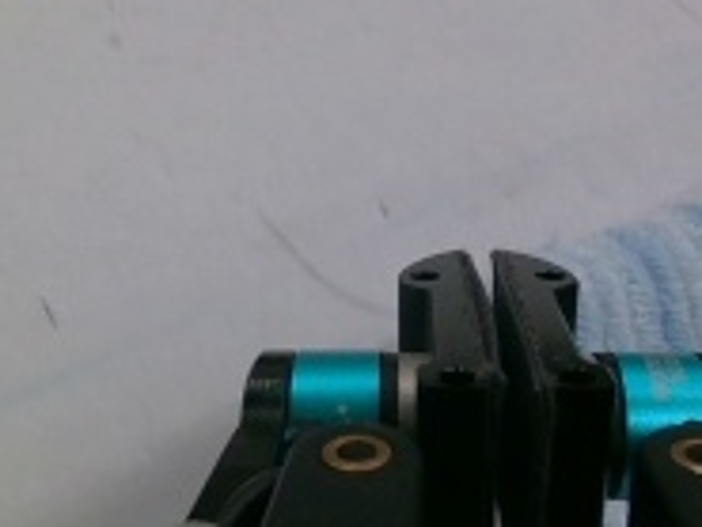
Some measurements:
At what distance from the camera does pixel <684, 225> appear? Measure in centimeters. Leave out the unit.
17
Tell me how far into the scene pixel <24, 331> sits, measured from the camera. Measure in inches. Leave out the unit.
5
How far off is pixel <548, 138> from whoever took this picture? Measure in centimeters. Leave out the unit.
19
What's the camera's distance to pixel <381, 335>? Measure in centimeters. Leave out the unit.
15
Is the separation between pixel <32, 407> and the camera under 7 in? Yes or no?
yes
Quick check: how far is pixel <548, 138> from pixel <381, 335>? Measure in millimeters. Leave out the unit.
69
